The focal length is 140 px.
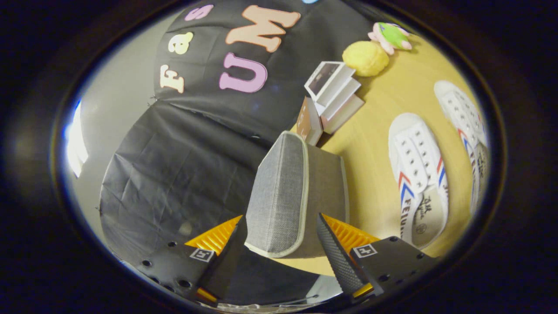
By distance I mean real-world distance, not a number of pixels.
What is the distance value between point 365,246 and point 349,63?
1.624 ft

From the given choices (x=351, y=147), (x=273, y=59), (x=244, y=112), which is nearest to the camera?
(x=351, y=147)

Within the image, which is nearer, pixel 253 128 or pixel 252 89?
pixel 252 89

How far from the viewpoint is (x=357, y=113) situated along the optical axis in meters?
0.359

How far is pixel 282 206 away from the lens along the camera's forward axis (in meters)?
0.194

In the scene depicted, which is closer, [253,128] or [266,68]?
[266,68]

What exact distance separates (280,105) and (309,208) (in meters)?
0.868

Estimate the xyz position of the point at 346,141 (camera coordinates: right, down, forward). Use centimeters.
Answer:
(18.2, -6.9, 37.3)

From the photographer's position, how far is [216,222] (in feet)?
2.421

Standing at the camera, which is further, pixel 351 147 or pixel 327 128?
pixel 327 128

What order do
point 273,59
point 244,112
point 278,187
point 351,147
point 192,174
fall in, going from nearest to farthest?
point 278,187 → point 351,147 → point 273,59 → point 192,174 → point 244,112

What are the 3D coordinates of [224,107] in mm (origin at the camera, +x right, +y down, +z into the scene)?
(-445, -485, 958)

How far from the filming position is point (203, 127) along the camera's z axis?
38.36 inches

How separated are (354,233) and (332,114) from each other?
39.6 centimetres

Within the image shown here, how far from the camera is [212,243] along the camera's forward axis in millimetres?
80

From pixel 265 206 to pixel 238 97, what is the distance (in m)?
0.944

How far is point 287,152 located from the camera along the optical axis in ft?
0.836

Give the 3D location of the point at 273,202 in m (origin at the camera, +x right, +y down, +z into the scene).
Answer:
(-0.013, 0.065, 0.196)

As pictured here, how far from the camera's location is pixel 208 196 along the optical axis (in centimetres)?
79.6

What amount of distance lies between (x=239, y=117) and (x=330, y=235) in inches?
43.31

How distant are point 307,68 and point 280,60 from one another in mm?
168

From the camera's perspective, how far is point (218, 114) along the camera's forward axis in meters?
1.007

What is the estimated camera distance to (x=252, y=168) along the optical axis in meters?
1.004
